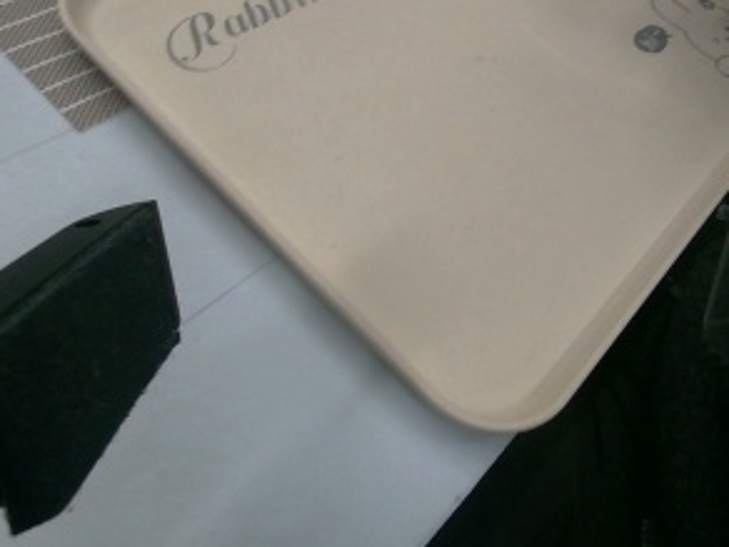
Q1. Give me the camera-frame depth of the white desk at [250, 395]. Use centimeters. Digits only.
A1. 18.2

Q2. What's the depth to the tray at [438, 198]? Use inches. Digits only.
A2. 9.0

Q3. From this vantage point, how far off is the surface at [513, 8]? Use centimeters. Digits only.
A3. 29.7

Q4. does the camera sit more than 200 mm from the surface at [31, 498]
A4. No.

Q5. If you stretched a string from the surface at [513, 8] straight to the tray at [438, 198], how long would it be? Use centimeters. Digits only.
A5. 14.6

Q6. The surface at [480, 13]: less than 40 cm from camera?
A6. Yes.

